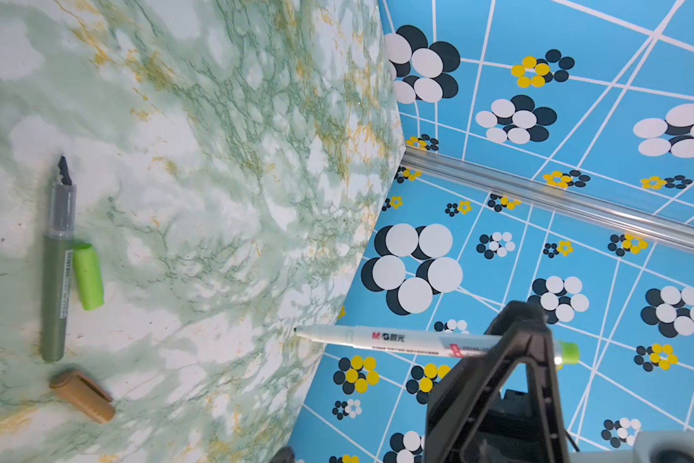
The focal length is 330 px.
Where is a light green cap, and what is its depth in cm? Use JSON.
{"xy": [88, 277], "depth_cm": 21.4}
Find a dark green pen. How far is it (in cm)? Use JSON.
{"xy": [59, 234], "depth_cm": 19.3}
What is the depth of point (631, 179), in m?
0.603
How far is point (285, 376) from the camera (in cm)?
55.6
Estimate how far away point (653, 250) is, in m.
0.673
